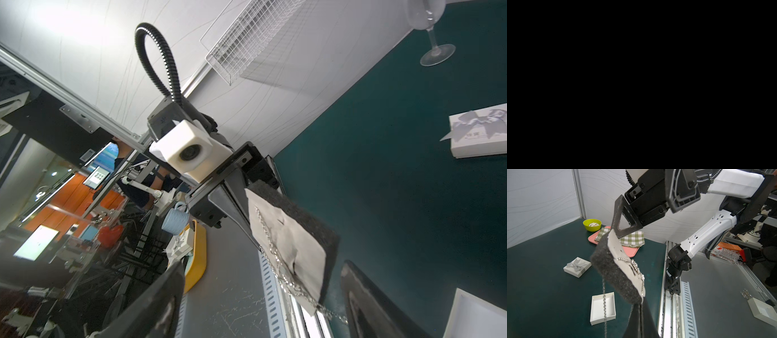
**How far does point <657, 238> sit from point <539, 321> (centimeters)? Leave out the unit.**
69.4

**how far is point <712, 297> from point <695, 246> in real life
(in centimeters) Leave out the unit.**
24.9

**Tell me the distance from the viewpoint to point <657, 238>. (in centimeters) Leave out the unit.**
74.9

